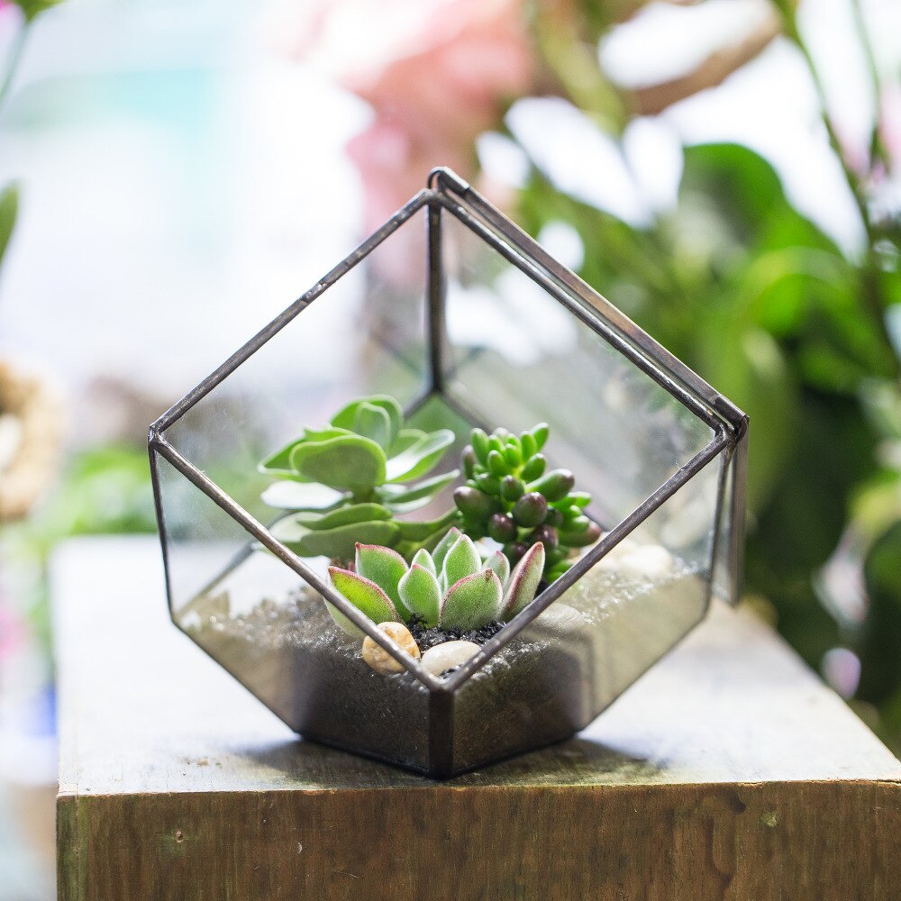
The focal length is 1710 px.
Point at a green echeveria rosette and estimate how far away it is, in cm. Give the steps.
Pixel: (437, 586)
Edge pixels: (336, 587), (540, 580)
Size in pixels = √((540 − 336)² + (587 − 580)²) = 204 px
True size ≈ 4.9 cm
Distance = focal length × true size / size in pixels = 1710 × 4.9 / 204 = 41.1 cm
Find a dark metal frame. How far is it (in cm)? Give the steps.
Pixel: (585, 312)
Edge pixels: (148, 438), (733, 406)
Size in pixels = √((733 − 148)² + (438 − 406)²) = 586 px
True size ≈ 14.7 cm
Distance = focal length × true size / size in pixels = 1710 × 14.7 / 586 = 42.9 cm
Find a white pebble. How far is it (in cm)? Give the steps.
Pixel: (448, 656)
Edge pixels: (423, 664), (477, 646)
Size in pixels = √((477 − 423)² + (664 − 646)²) = 57 px
True size ≈ 1.4 cm
Distance = focal length × true size / size in pixels = 1710 × 1.4 / 57 = 42.0 cm
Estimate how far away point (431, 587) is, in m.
0.410
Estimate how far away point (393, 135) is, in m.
0.620
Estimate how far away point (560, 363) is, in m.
0.489
